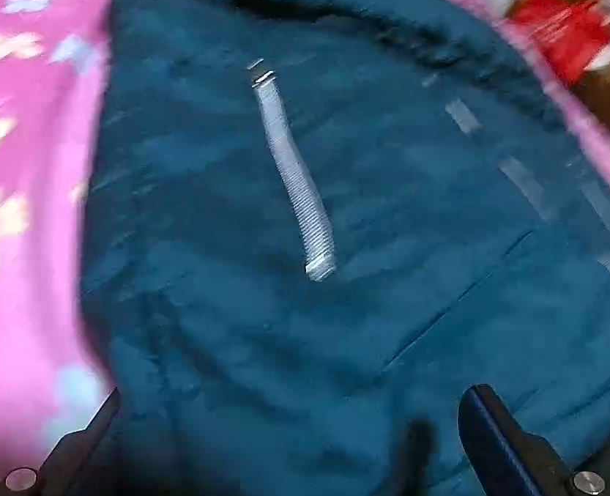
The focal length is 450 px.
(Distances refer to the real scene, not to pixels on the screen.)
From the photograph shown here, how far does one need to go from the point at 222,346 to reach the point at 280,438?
3.2 cm

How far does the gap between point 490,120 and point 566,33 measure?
1248mm

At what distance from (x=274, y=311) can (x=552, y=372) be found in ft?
0.39

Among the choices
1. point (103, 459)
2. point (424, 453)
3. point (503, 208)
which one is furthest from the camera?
point (503, 208)

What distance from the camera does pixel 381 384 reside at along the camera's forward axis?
14.5cm

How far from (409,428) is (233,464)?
60 mm

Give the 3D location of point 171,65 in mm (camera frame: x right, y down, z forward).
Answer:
(-70, -97, 219)

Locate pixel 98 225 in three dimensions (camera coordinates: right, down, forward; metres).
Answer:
(-0.073, -0.009, 0.149)

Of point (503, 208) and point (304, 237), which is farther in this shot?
point (503, 208)

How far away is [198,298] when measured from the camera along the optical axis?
0.14 metres

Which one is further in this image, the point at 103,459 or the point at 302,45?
the point at 302,45

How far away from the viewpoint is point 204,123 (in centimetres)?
20.0

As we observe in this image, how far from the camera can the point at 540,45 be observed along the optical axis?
126.0cm

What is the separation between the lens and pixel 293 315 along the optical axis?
147 mm

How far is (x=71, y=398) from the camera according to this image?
11.3cm

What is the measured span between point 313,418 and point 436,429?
1.74 inches

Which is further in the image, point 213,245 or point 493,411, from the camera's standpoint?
point 213,245

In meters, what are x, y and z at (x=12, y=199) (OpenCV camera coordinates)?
(-0.113, -0.020, 0.148)

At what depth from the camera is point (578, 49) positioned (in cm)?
119.6

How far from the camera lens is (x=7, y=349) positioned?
0.11 meters

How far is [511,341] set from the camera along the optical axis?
0.17 meters

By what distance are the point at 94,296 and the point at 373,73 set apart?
26.1 cm

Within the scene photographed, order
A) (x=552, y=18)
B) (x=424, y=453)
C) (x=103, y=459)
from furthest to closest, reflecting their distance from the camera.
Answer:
(x=552, y=18) > (x=424, y=453) > (x=103, y=459)
